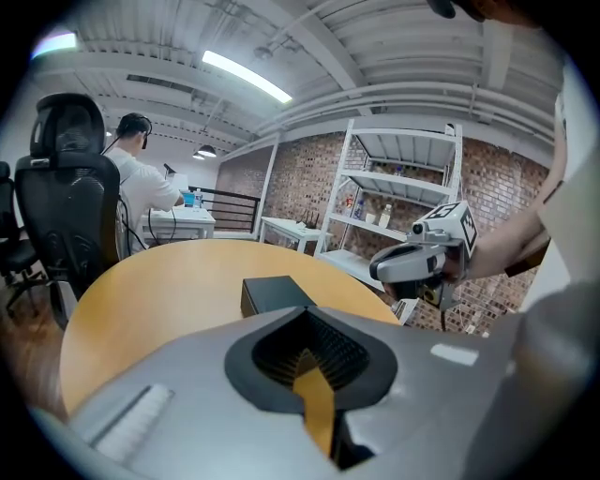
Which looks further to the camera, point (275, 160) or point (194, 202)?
point (275, 160)

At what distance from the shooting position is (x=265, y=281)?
27.5 cm

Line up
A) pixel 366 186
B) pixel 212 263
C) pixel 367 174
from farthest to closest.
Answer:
pixel 366 186 → pixel 367 174 → pixel 212 263

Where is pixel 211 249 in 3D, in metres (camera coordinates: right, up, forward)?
(-0.403, -0.051, 0.569)

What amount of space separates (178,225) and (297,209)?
1593 mm

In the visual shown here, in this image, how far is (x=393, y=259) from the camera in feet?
0.473

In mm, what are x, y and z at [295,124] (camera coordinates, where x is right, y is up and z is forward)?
(-109, 2098, 2179)

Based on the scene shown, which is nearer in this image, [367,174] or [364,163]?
[367,174]

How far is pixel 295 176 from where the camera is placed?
7.179 ft

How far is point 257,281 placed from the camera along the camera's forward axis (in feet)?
0.880

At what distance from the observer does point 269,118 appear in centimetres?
232.0

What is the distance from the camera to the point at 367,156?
136.4 centimetres

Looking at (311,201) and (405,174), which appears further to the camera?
(311,201)

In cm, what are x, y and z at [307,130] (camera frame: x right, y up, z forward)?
(10.4, 179.6, 202.2)

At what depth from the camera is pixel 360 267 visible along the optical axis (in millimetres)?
1093

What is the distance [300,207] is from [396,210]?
1.308m

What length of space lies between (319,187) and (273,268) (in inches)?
62.80

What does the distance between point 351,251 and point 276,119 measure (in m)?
2.726

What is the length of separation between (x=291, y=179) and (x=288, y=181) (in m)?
0.071

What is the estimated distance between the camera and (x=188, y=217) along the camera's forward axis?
0.895 meters

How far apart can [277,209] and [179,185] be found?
5.156 feet

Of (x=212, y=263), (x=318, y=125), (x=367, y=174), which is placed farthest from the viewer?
(x=318, y=125)

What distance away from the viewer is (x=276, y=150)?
2.564 metres
